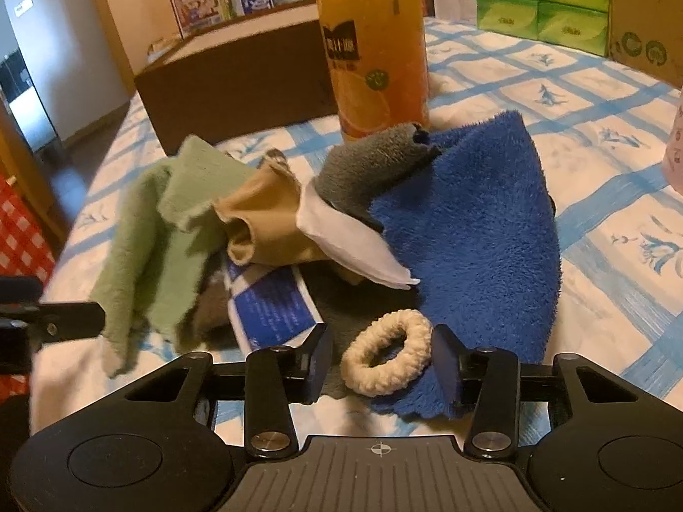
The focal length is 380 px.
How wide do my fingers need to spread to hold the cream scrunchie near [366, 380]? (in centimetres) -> 5.0 cm wide.
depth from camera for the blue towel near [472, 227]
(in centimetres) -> The depth is 17.8 cm.
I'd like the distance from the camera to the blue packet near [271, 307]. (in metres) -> I'd say 0.188 m.
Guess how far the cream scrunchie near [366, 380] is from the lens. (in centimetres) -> Roughly 16.5 cm.
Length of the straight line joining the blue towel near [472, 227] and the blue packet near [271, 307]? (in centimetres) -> ~11.0 cm
